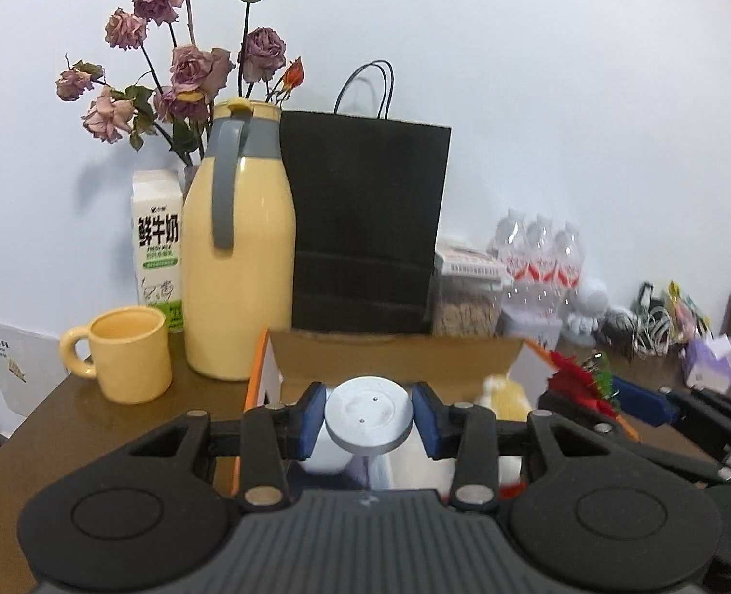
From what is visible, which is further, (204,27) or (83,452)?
(204,27)

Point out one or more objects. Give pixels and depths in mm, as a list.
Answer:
- yellow flask [240,269]: 356 mm
- cardboard box [397,361]: 415 mm

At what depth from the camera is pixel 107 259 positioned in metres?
0.59

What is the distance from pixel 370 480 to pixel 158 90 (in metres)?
0.60

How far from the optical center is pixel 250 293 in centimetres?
36.9

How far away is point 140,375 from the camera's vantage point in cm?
31.5

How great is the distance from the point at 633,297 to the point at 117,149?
114.6 cm

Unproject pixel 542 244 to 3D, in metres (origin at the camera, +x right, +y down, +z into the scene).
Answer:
(0.325, -0.097, 0.602)

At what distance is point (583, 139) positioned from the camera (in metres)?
0.56

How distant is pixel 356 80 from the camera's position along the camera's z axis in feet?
1.71

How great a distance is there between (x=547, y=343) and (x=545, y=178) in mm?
304

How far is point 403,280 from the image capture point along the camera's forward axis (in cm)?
51.5

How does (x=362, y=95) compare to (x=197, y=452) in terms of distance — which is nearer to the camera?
(x=197, y=452)

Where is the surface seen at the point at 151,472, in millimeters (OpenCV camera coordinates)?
(-45, 36, 59)

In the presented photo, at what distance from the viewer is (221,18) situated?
17.99 inches

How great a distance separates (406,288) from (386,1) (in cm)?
50.4

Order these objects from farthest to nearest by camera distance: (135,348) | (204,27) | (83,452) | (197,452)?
1. (204,27)
2. (135,348)
3. (83,452)
4. (197,452)

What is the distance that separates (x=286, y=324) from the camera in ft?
1.38
